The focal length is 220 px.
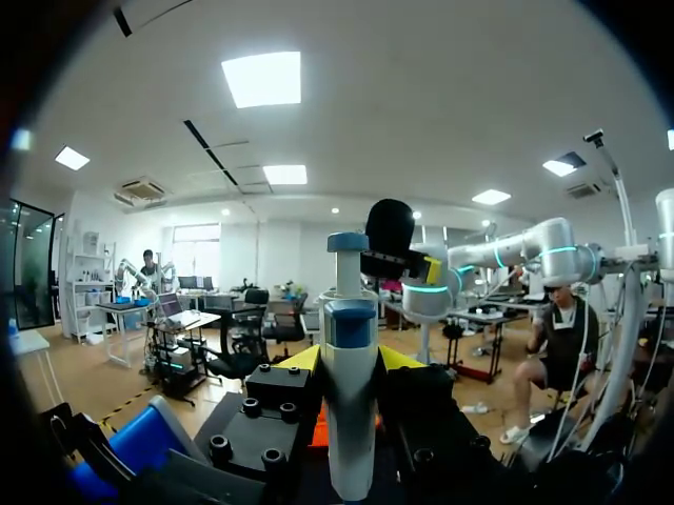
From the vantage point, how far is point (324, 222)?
539.8cm

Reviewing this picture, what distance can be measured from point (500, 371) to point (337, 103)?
10.839 ft

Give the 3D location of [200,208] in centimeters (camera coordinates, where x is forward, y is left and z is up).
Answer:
(370.1, 296.2, 110.2)

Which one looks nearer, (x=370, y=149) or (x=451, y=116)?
(x=451, y=116)

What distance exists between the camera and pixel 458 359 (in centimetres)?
268.1

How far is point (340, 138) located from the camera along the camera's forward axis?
217.9 cm

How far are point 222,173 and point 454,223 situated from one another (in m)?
5.447

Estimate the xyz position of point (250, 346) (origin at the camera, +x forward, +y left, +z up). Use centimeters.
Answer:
(181.8, 89.7, -76.6)

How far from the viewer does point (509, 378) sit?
1.771 m

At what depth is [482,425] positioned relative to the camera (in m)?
1.145

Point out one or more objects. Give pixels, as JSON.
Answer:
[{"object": "pipette", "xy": [350, 422]}]

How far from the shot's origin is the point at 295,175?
297.6 centimetres

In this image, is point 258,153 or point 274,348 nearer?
point 258,153

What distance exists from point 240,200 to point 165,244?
131.94 inches

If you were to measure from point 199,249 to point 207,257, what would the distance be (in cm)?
35.3

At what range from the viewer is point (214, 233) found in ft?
16.214

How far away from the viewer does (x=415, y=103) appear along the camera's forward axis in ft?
5.087

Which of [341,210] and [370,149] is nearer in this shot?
[370,149]
